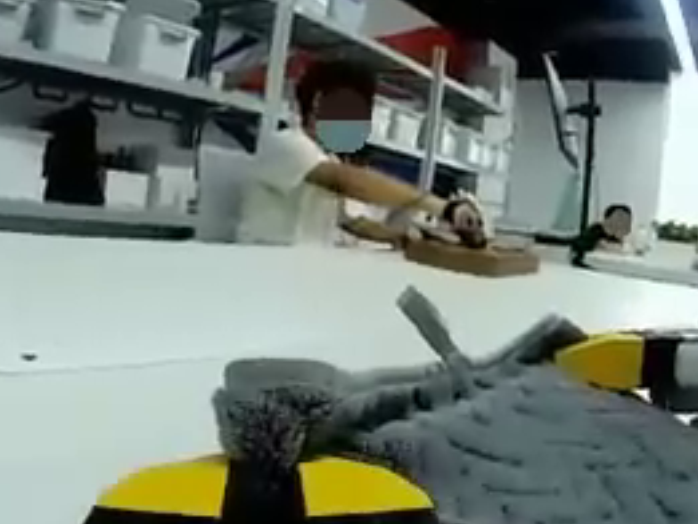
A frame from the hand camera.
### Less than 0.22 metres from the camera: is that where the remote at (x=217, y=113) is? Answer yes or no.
I can't spot any remote.

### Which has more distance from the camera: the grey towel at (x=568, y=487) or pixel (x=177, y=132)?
Pixel (x=177, y=132) sits farther back.

